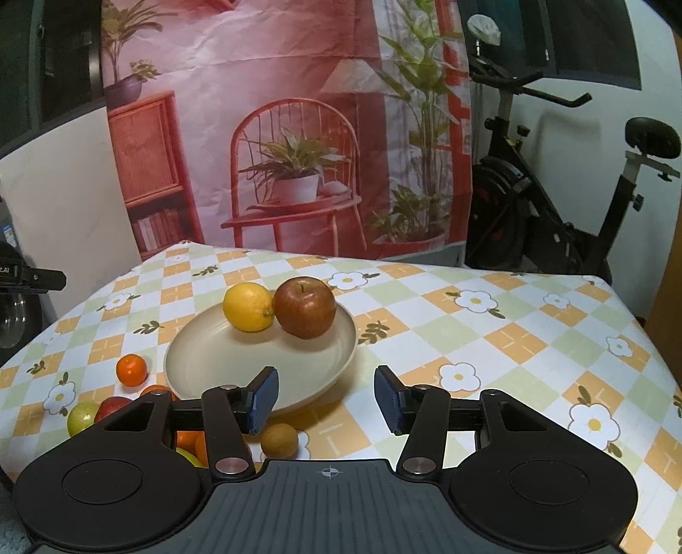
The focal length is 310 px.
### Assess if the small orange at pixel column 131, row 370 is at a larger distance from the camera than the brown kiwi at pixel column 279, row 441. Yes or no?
yes

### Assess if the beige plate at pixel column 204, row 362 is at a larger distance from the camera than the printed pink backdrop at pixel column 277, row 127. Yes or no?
no

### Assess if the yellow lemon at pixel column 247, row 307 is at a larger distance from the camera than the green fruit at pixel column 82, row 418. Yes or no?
yes

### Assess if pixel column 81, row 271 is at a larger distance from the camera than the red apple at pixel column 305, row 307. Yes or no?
yes

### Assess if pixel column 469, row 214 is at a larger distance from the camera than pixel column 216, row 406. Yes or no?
yes

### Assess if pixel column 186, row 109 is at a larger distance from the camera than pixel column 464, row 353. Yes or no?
yes

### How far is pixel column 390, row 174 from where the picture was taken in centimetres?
about 102.9 cm

